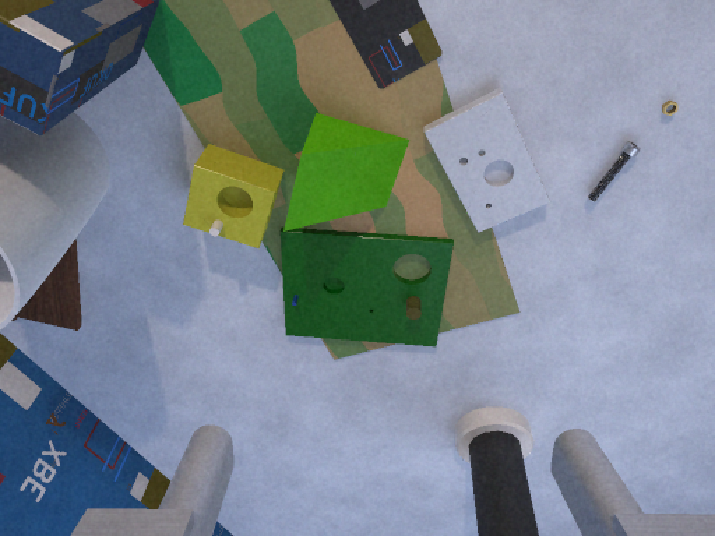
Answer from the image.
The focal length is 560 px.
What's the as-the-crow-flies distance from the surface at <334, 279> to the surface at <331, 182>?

143 millimeters

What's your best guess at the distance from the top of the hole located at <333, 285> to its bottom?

7 millimeters

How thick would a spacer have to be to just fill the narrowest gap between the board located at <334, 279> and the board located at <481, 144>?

24 millimeters

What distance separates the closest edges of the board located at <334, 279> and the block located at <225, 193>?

12 millimeters

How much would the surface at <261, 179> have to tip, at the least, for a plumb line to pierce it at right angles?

89 degrees

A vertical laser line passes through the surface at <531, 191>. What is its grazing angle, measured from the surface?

90 degrees

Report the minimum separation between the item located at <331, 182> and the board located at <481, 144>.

15 millimeters

